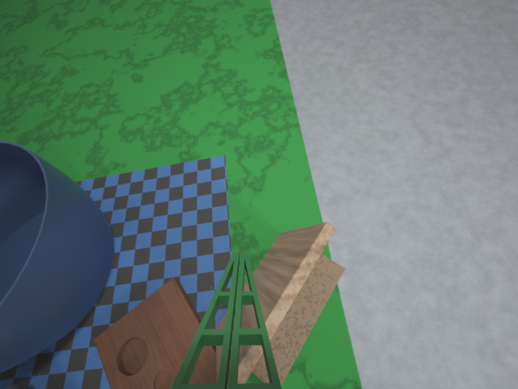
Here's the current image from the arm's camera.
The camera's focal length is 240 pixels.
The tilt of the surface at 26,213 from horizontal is 67°.
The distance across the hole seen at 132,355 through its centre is 1.2 inches.
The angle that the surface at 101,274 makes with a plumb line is 19°.
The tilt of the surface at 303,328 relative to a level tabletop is 0°.
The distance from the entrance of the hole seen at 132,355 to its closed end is 0.3 inches.
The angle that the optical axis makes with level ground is 63°.
